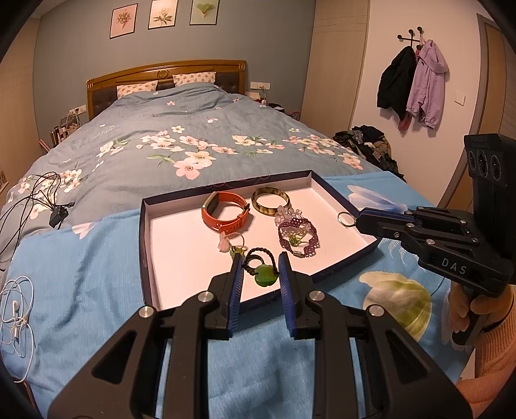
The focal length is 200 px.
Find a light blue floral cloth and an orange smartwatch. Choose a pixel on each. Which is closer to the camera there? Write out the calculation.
Light blue floral cloth: pixel (262, 371), depth ≈ 13.1 cm
Orange smartwatch: pixel (230, 226), depth ≈ 25.0 cm
Compare the depths: 13.1 < 25.0
Closer: light blue floral cloth
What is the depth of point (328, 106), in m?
2.000
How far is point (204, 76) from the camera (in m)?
1.584
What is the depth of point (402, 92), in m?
1.022
